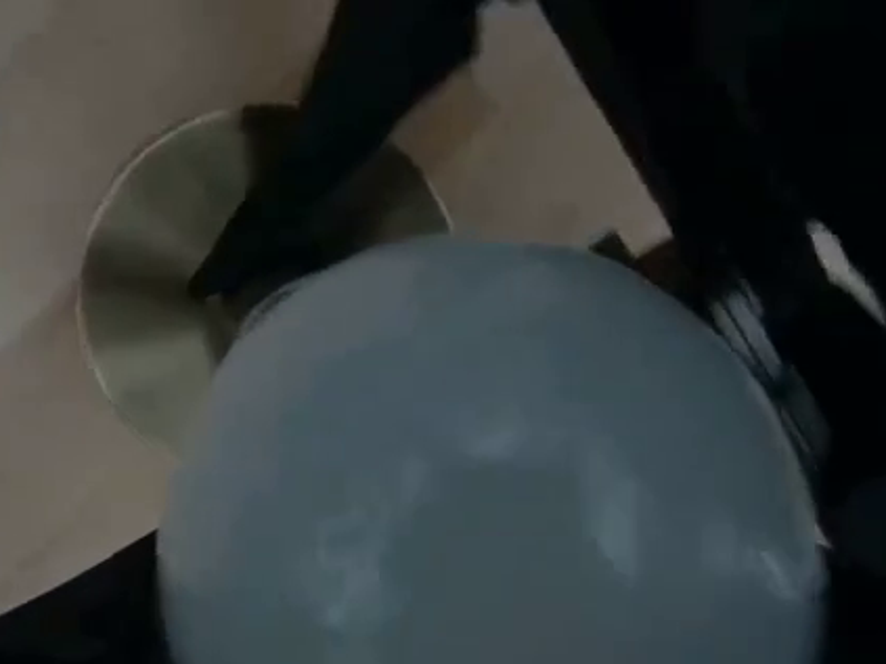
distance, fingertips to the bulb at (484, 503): 4.8 cm.
